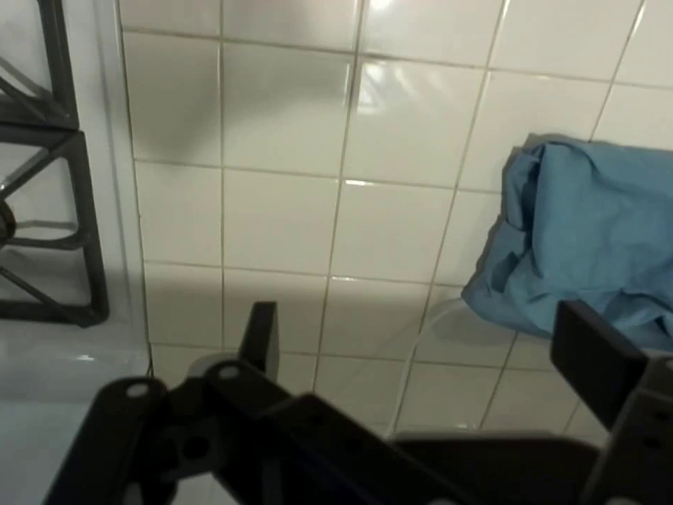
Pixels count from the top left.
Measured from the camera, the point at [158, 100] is 0.457 m away.
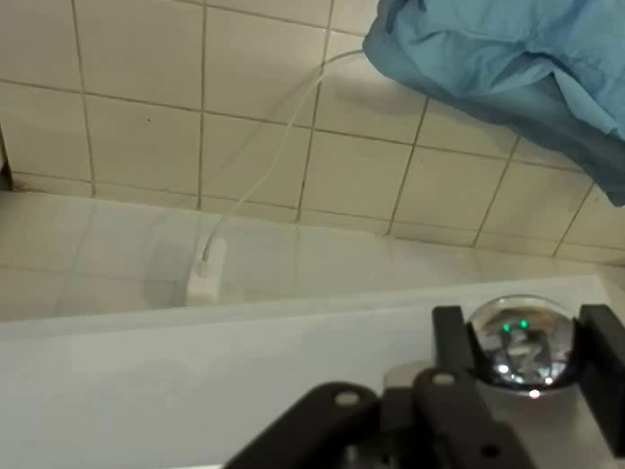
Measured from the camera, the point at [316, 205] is 0.809 m away.
